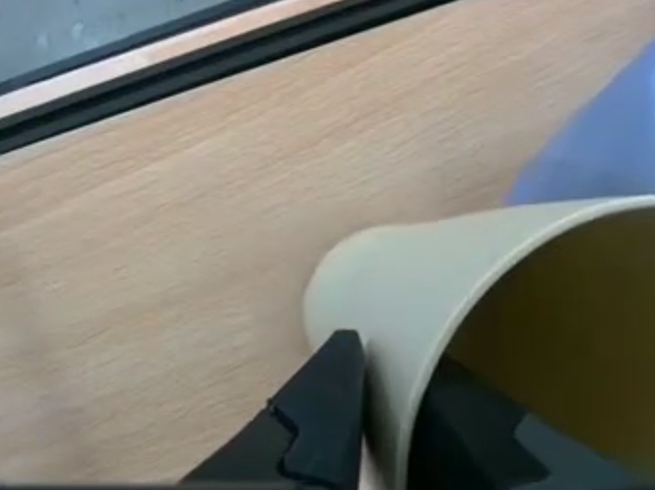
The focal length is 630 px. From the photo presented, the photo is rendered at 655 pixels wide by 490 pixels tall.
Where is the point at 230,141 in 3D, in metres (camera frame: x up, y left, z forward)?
(0.038, 0.035, 0.229)

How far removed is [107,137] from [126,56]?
181mm

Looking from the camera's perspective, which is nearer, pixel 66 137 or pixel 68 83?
pixel 66 137

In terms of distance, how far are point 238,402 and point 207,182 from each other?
0.258 feet

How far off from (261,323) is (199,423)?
40 mm

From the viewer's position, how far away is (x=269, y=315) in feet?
0.727

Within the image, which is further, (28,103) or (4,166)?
(28,103)

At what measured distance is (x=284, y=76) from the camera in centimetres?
23.8

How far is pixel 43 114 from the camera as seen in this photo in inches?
14.07

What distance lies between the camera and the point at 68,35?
1.323m

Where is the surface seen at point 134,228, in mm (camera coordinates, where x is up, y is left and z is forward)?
(6, 67, 217)

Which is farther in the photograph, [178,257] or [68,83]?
[68,83]

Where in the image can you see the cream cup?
[474,278]

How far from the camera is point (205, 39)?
38.2 cm

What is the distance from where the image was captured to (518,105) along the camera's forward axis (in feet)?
0.826

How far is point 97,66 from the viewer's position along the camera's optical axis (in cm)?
37.8

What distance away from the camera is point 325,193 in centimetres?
23.1

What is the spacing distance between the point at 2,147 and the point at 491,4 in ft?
0.881
